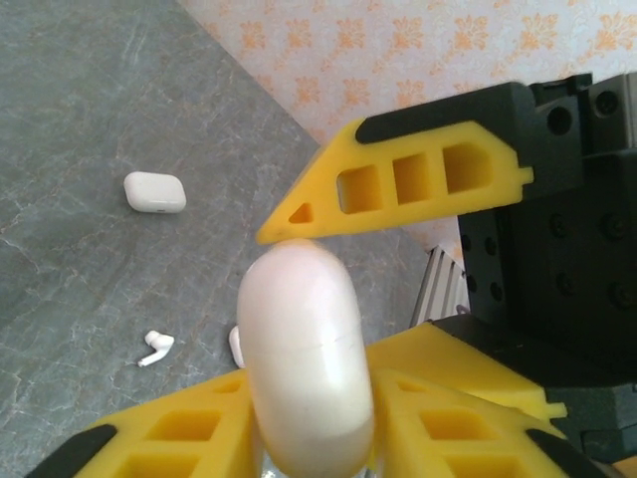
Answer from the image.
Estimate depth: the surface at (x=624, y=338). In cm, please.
9.0 cm
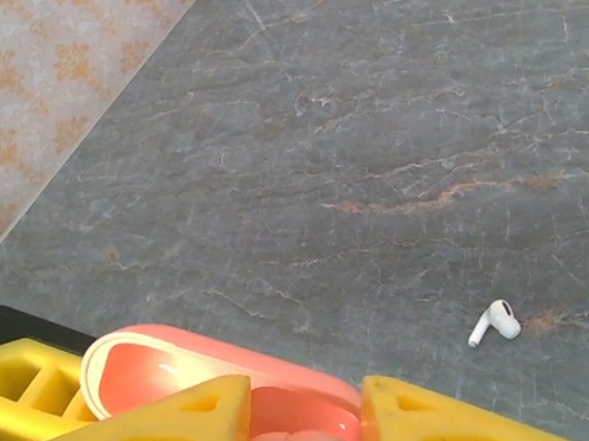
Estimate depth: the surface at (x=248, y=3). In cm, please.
65.1 cm
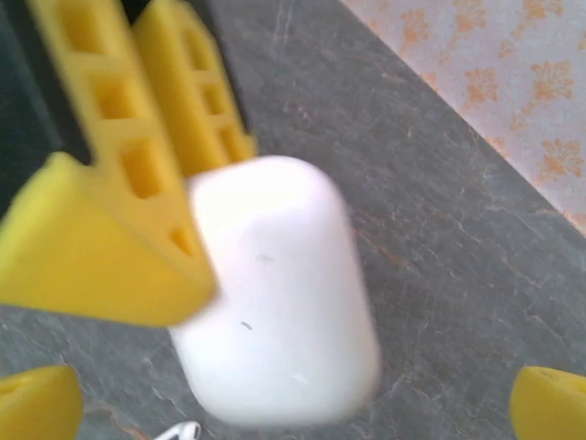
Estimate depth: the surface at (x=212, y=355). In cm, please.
8.8 cm
